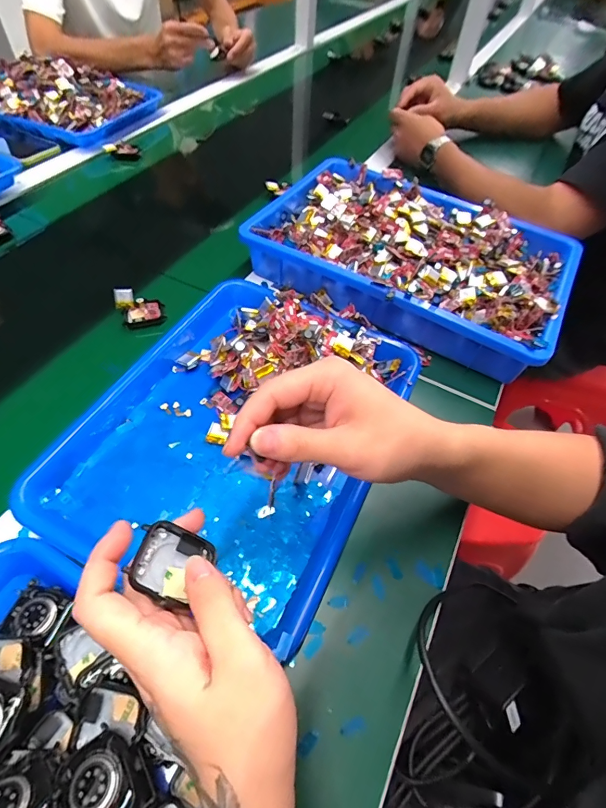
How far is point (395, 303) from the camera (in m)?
0.51
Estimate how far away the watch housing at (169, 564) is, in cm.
22.8
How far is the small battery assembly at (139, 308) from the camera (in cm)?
48.8
